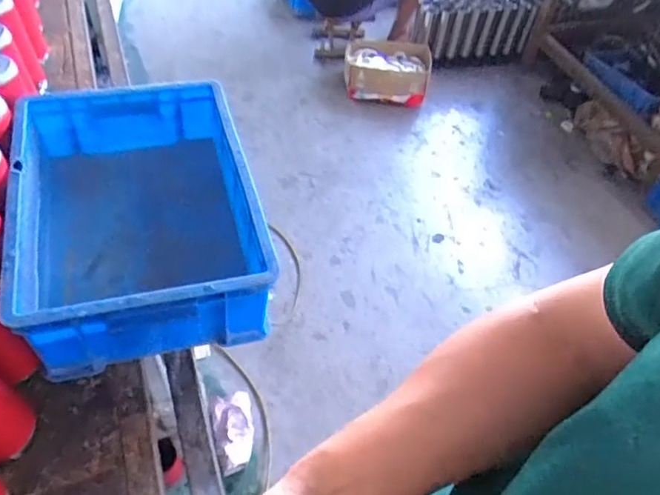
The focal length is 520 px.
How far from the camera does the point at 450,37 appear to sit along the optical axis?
88.13 inches

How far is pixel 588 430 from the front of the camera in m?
0.255

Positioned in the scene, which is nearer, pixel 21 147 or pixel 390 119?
pixel 21 147

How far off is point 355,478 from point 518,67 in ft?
7.781

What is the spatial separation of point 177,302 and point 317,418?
94.3 cm

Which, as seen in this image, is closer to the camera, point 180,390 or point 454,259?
point 180,390

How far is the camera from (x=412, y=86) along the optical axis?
2.250m

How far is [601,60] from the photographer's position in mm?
2173

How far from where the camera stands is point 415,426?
392mm

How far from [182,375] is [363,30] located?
83.74 inches

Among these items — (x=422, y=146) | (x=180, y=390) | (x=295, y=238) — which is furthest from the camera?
(x=422, y=146)

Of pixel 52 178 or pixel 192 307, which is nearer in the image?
pixel 192 307

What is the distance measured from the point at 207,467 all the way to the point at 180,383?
11.0cm

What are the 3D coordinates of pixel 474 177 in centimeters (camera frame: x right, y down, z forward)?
(55.3, -26.8, 203.8)

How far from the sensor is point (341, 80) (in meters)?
2.223

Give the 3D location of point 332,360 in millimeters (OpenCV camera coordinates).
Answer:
(7, 328, 1513)

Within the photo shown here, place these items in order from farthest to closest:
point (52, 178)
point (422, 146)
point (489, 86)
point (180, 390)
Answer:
point (489, 86), point (422, 146), point (52, 178), point (180, 390)

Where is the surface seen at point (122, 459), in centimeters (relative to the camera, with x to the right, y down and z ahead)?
(-23.7, 24.3, 58.2)

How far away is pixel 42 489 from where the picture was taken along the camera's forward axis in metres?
0.562

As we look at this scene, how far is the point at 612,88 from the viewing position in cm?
214.2

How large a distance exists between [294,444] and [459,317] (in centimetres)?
64.8

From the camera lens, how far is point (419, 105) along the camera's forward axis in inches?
90.62

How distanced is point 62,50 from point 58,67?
0.057m
